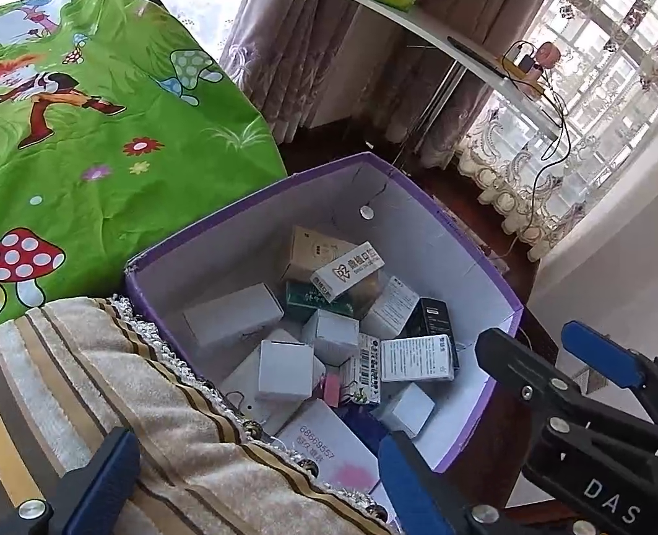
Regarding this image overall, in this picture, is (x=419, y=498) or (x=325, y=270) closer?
(x=419, y=498)

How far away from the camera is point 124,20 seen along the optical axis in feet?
1.173

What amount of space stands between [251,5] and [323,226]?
29.62 inches

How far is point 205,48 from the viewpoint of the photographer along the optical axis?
0.987 metres

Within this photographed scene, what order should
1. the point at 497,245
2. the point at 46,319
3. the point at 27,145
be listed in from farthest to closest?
the point at 497,245, the point at 27,145, the point at 46,319

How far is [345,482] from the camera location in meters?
0.273

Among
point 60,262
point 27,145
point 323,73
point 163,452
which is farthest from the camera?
point 323,73

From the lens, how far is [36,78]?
325 mm

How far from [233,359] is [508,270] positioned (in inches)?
61.59

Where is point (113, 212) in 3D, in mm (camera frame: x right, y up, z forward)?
(-157, 47, 251)

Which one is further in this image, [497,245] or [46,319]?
[497,245]

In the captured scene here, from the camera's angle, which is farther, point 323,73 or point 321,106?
point 321,106

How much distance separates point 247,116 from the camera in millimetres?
377

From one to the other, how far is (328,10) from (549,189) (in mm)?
1077

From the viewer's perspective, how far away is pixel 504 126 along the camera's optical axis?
1.449 metres

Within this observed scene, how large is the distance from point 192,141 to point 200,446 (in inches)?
11.55

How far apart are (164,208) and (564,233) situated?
1676 mm

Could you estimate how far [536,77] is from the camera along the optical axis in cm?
92.1

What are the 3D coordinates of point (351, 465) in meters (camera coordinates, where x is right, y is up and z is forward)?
(0.024, -0.160, 0.284)

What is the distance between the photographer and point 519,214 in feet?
5.059

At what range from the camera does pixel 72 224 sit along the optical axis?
0.231 metres

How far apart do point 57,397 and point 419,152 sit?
1764 millimetres

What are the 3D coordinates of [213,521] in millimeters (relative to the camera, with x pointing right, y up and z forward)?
(-32, -74, 90)
